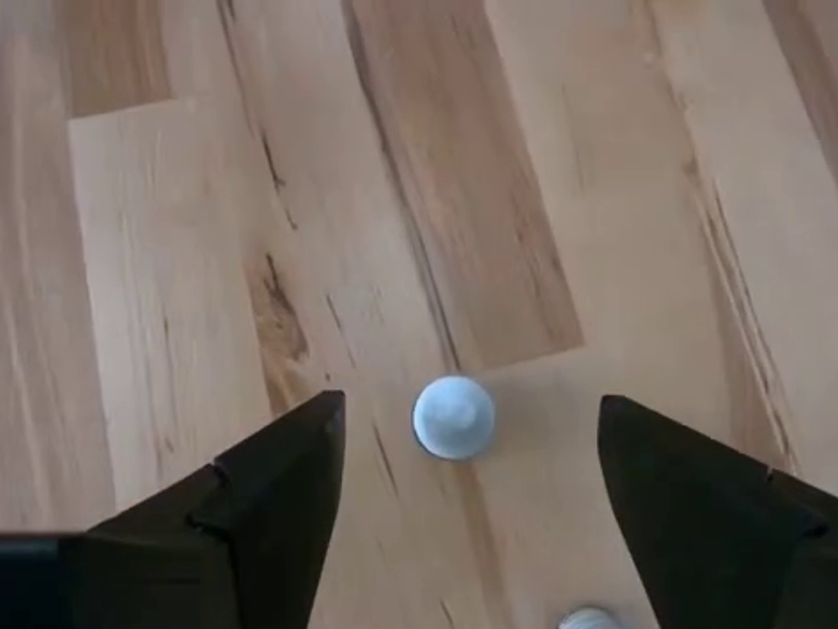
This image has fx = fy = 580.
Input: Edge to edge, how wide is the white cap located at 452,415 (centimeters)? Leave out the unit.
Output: 1.8
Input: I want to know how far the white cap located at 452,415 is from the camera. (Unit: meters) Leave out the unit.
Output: 0.118
